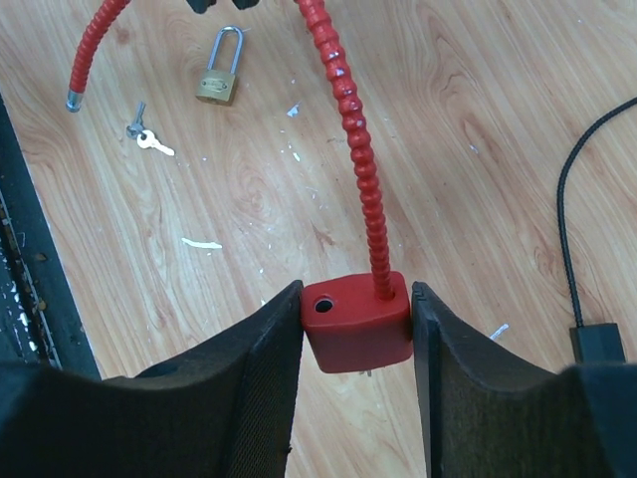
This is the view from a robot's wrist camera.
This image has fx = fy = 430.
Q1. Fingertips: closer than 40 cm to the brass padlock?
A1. Yes

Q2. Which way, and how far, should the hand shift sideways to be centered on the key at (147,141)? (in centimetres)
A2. left 19.2

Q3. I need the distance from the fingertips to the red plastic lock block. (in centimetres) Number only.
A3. 2.0

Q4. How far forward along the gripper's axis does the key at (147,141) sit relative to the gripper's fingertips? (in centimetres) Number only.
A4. 21.6

